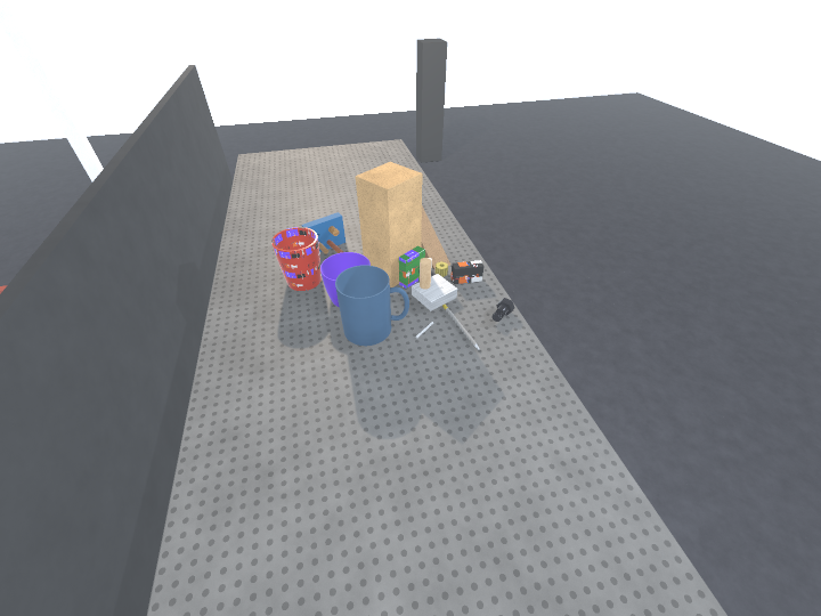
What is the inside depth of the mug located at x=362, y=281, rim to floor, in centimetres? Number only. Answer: 12.2
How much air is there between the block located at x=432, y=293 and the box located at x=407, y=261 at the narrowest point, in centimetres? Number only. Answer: 2.4
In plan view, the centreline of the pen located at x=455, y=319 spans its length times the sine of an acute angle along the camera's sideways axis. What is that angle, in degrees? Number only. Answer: 25
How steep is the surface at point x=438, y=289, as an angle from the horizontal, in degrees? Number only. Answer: 0
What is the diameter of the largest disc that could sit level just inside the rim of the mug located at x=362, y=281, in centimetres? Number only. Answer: 9.5
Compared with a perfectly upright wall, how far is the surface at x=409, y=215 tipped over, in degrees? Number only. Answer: 0
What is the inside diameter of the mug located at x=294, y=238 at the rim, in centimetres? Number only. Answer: 9.1
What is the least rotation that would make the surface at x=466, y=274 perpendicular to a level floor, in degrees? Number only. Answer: 1
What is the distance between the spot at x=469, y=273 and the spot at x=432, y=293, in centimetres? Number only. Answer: 11.2
